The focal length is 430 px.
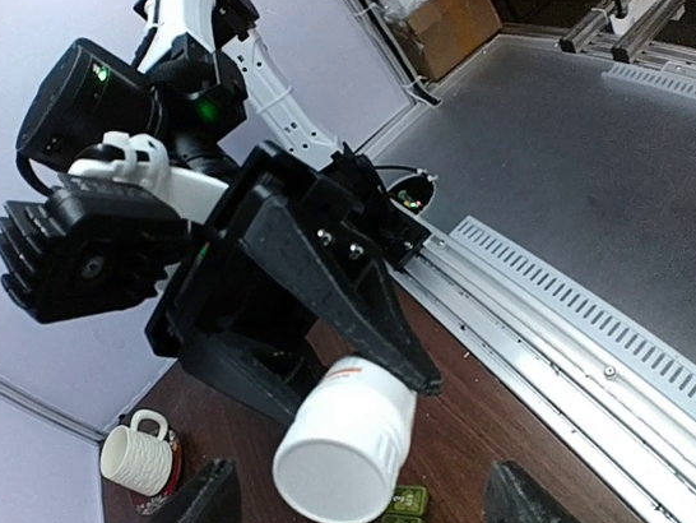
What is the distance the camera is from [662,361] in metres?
0.30

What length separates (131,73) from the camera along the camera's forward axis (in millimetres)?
189

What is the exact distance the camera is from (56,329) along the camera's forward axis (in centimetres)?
70.4

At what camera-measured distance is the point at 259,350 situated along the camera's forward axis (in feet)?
0.53

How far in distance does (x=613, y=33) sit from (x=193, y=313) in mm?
806

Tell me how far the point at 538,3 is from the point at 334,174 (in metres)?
2.71

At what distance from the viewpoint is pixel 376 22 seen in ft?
2.26

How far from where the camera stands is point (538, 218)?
1.572 feet

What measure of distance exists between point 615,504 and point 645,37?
67.6 cm

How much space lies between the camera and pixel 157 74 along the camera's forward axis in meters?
0.21

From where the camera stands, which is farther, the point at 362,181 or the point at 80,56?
the point at 362,181

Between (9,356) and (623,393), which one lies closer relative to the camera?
(623,393)

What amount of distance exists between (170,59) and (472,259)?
1.290 feet

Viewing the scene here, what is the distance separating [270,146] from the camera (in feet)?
0.51

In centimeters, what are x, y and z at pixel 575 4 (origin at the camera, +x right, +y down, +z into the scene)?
(139.4, -159.4, 207.2)

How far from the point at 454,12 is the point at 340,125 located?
1.072 feet

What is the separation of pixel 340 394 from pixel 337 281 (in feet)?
0.12

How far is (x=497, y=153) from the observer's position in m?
0.58

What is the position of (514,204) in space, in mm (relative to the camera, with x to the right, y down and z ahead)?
(211, -72, 514)

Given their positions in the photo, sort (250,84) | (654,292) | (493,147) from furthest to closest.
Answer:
(493,147), (250,84), (654,292)

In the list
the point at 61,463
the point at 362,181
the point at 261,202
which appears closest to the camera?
the point at 261,202

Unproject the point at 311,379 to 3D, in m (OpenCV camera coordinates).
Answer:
(-0.015, 0.049, 0.173)

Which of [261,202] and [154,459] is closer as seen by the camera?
[261,202]
